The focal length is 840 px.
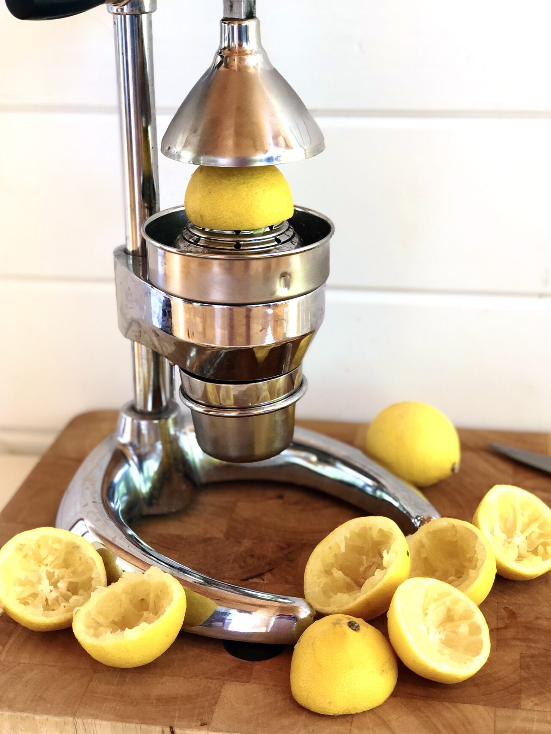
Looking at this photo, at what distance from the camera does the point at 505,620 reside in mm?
657

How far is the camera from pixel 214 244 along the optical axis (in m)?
0.60

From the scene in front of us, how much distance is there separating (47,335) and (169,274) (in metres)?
0.40

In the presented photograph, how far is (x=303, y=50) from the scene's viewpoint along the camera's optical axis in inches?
31.7

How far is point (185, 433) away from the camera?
0.79m

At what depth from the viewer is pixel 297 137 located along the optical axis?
1.84 ft

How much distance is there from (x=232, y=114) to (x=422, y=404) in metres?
0.40

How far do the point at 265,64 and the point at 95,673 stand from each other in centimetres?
45

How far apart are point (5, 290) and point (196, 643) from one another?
487mm

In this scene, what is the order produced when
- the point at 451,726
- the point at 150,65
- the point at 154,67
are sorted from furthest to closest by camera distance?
the point at 154,67, the point at 150,65, the point at 451,726

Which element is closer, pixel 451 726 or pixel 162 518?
pixel 451 726

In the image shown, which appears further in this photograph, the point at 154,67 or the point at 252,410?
the point at 154,67

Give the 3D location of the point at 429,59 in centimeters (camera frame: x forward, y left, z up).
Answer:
(80, -14, 29)

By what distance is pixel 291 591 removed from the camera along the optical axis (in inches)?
27.3

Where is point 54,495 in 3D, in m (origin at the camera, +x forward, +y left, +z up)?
(0.82, 0.22, -0.13)

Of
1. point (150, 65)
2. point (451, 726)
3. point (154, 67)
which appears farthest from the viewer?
point (154, 67)

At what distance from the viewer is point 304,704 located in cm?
57

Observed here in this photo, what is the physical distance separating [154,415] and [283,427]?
0.51 feet

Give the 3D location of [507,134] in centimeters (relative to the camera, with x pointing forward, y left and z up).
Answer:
(82, -23, 23)

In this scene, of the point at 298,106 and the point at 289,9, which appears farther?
the point at 289,9

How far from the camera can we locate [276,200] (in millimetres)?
583

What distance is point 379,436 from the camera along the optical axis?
829 mm

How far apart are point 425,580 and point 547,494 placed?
26 cm
